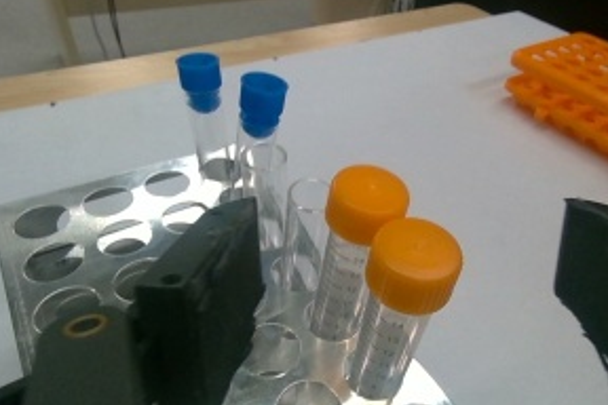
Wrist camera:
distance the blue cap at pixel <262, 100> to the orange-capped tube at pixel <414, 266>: 9cm
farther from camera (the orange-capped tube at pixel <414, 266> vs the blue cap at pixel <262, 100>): the blue cap
